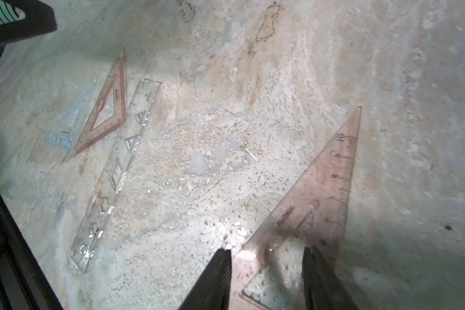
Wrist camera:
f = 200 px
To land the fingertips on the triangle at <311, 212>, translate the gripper 2.4 centimetres to the right, 1.3 centimetres up and 1.5 centimetres forward.
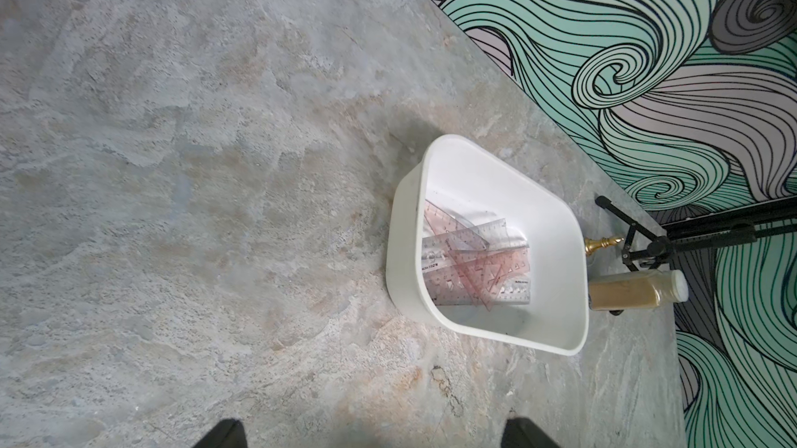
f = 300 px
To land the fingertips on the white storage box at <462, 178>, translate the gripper 9.4 centimetres to the right, 1.8 centimetres up and 26.2 centimetres forward.
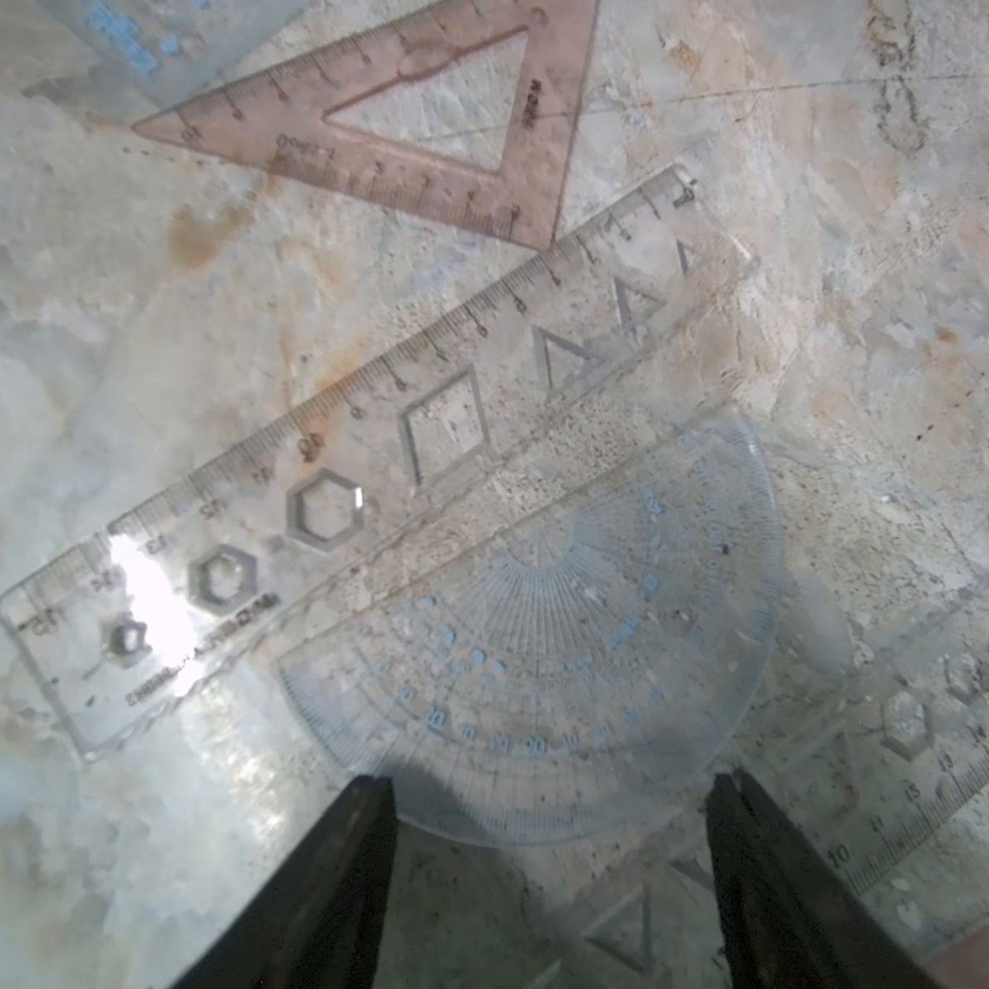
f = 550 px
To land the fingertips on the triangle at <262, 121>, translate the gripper 6.1 centimetres to the left, 10.0 centimetres up and 7.5 centimetres forward.
